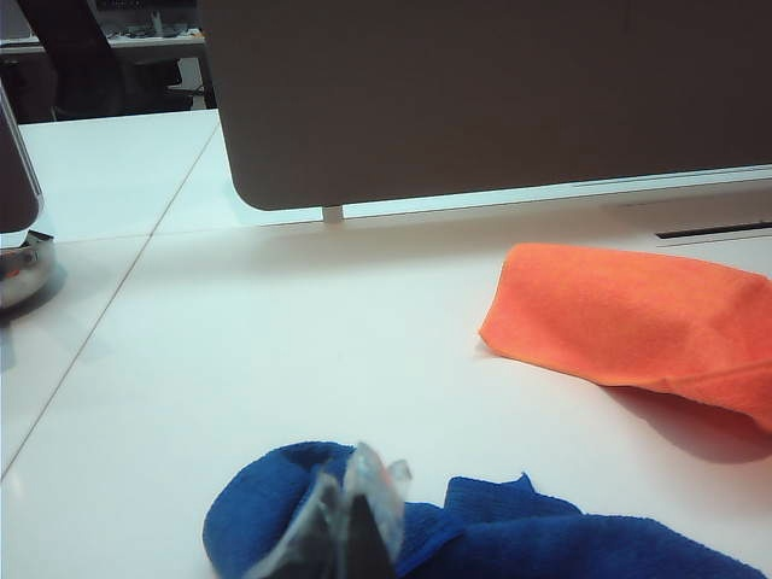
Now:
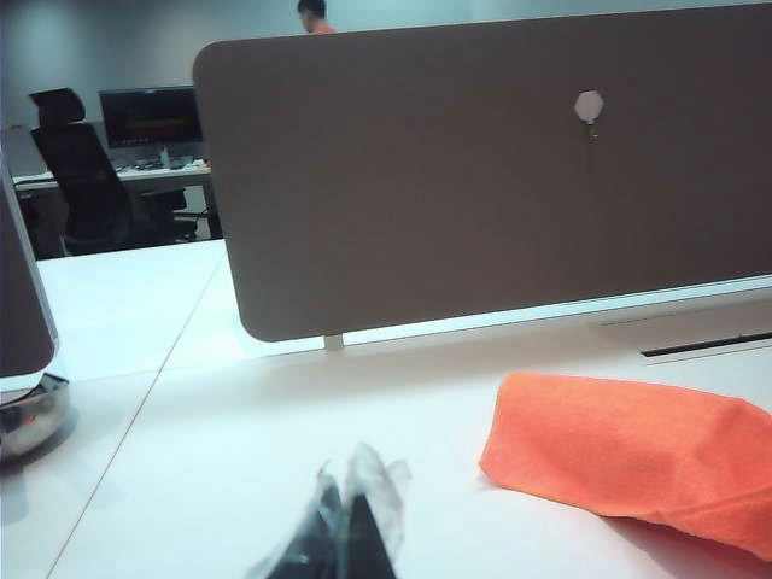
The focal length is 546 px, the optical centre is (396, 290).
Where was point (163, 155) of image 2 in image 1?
[156, 21]
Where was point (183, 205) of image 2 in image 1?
[179, 80]
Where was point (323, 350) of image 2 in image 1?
[322, 222]
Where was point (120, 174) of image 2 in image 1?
[110, 40]
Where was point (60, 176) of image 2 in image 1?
[47, 40]
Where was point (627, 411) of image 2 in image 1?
[642, 282]
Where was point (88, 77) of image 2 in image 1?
out of view
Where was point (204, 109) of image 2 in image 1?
out of view
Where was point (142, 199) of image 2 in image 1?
[135, 69]
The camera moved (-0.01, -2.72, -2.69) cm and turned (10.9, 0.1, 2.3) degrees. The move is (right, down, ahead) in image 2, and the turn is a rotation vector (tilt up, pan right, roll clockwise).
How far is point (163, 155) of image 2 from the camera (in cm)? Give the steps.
Match in image 1: (156, 21)
Lens distortion: small
With the camera's turn undone = (156, 21) rotated by (-10.9, -0.1, -2.3) degrees = (163, 149)
Disparity in y = 149 − 155 = -6 px, too small to triangulate
Depth by eye ≈ 373.4 cm
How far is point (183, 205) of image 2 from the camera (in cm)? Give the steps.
Match in image 1: (179, 80)
Lens distortion: small
With the camera's turn undone = (179, 80) rotated by (-10.9, -0.1, -2.3) degrees = (183, 201)
Disparity in y = 201 − 205 = -4 px, too small to triangulate
Depth by eye ≈ 363.6 cm
